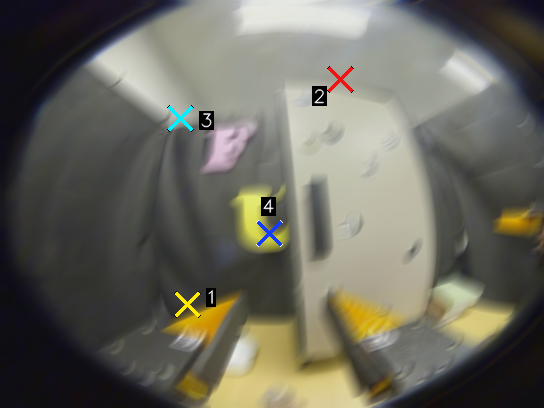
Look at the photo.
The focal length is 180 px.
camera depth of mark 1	0.789 m.
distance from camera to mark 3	1.862 m.
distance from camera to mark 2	1.645 m.
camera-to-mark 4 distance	0.824 m.
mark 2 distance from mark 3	2.106 m.
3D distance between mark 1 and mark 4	0.674 m.
